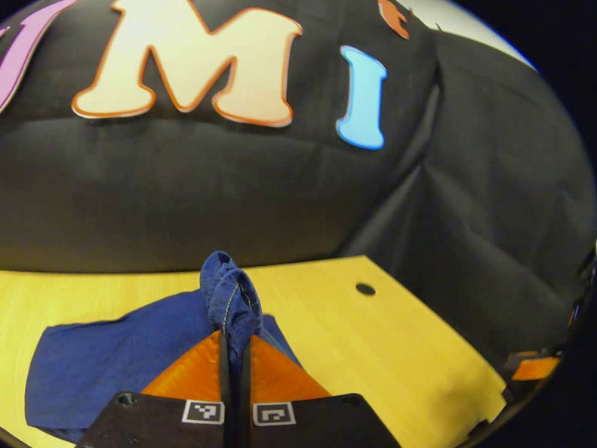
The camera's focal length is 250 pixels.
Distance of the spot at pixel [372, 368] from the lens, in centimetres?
32.3
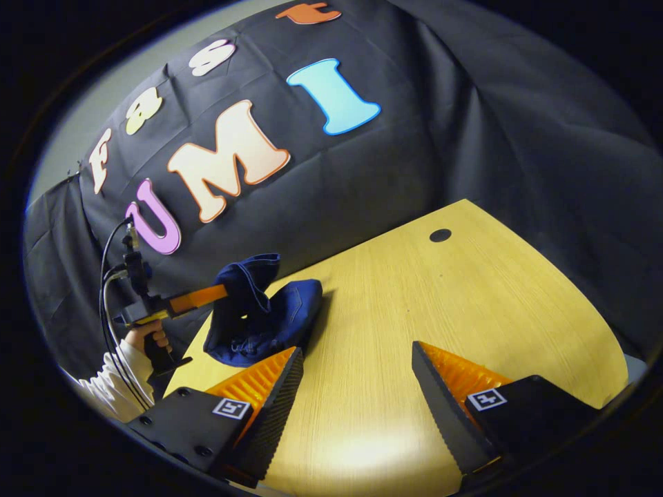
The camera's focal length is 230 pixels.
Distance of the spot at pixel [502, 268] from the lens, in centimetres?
31.4
